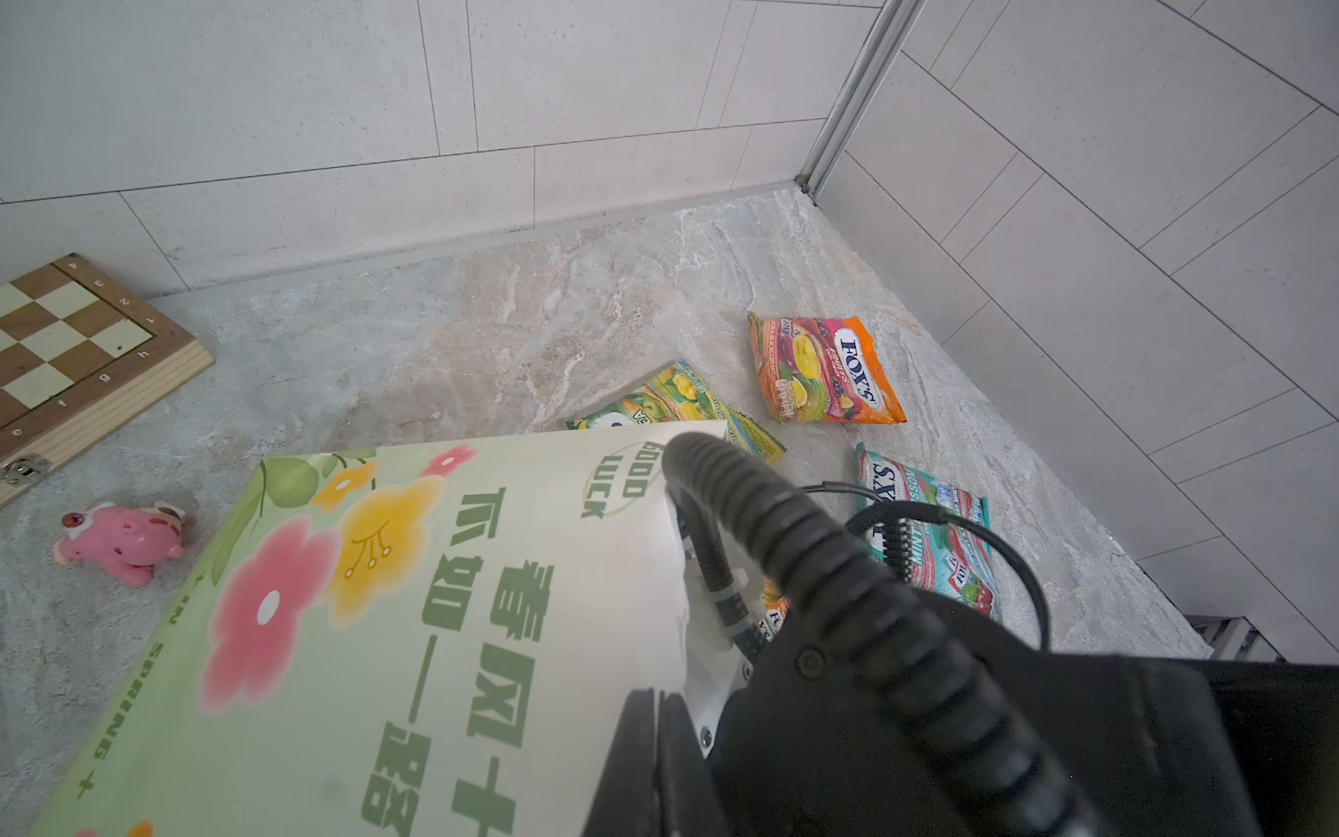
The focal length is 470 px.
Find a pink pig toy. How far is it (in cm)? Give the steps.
Position in the image: (119, 539)
Edge pixels: (120, 506), (120, 581)
Size in pixels = 581 - 506 = 75 px
Real size ≈ 4.4 cm
Depth = focal length × real size / size in pixels = 470 × 4.4 / 75 = 27.6 cm
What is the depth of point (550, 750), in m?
0.101
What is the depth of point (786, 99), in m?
0.615
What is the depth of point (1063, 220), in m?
0.527
